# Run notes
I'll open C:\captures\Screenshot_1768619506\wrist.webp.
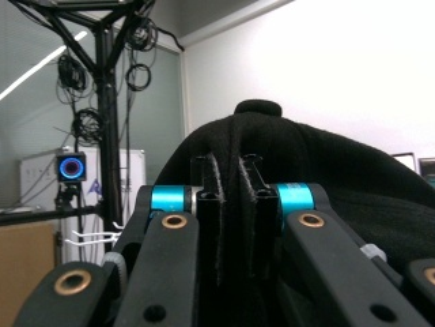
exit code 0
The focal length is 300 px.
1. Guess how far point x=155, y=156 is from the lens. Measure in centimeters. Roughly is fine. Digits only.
363
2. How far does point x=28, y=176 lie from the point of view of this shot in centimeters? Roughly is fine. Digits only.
248
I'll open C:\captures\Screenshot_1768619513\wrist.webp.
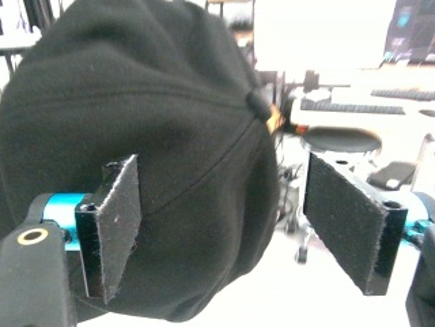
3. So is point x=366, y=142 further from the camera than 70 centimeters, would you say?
Yes
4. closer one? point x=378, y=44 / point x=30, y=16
point x=30, y=16
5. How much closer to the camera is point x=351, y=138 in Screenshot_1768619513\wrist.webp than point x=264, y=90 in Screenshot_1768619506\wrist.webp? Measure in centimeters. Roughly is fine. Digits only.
217
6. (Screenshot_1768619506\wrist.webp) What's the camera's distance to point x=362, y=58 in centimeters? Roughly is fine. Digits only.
282
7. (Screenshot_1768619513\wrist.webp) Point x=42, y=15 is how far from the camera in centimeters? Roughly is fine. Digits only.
118
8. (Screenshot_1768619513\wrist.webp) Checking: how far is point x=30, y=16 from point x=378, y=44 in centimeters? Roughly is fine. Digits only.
157
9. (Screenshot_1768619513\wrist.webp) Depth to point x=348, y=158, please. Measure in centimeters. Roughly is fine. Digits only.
119
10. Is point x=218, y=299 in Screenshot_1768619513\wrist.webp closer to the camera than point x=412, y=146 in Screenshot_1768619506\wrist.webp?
Yes
